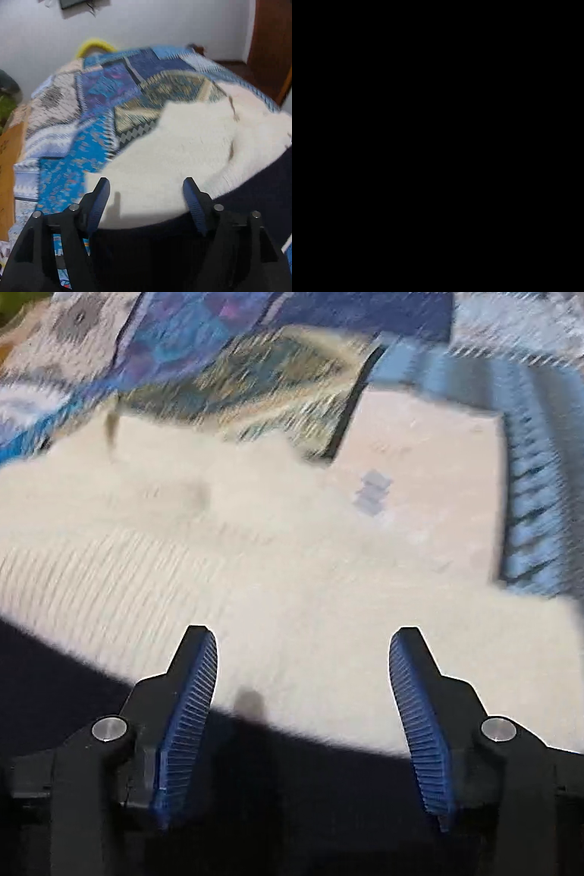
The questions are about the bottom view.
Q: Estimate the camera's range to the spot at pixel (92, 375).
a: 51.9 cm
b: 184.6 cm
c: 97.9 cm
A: a
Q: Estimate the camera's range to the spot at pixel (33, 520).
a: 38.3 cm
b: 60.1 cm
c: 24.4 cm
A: c
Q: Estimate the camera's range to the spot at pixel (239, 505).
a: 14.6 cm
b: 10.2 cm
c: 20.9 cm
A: c
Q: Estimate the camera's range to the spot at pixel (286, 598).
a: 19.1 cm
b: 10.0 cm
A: a
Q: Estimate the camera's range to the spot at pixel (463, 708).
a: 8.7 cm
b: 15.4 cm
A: a
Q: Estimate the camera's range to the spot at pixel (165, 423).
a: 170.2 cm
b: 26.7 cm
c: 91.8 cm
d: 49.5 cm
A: b
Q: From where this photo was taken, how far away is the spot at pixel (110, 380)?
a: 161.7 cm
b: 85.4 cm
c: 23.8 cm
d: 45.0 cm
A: d
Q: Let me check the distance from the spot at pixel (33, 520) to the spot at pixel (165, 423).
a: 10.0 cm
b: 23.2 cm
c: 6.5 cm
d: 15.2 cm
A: a
